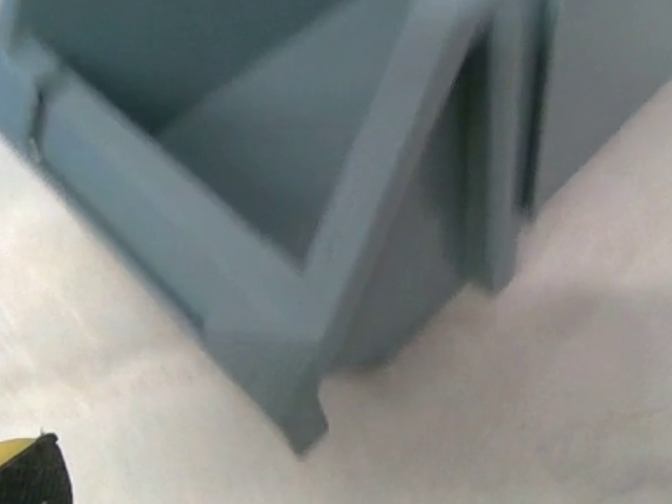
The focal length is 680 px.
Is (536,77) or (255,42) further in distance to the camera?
(255,42)

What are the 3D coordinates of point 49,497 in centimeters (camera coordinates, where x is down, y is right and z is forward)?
(3.2, -3.7, 9.4)

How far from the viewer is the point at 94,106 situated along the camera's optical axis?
194 millimetres

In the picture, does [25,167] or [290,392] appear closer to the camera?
[290,392]

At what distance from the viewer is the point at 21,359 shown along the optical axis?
22.4cm

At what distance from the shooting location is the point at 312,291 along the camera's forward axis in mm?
136

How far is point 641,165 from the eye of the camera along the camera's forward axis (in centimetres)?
22.5

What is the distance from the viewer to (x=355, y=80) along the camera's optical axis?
0.268 metres

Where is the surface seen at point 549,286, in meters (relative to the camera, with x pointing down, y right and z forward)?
(0.011, 0.066, 0.206)

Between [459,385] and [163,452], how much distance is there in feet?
0.282

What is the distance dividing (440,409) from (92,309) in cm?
11.8

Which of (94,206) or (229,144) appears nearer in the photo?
(94,206)

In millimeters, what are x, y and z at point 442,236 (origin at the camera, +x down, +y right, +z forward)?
(-4, 27, 171)

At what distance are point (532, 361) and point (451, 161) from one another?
78 mm

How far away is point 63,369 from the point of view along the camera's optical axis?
0.719ft

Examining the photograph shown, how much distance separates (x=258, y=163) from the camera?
0.823 ft

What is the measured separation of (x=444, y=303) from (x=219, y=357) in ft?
0.247

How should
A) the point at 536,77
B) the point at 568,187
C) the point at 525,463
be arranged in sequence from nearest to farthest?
the point at 536,77 → the point at 525,463 → the point at 568,187

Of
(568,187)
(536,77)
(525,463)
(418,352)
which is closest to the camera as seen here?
(536,77)

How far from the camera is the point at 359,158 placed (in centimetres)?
12.3

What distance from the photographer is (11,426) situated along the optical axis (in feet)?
0.694

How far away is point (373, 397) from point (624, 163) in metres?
0.118

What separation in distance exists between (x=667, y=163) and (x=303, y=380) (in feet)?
0.508
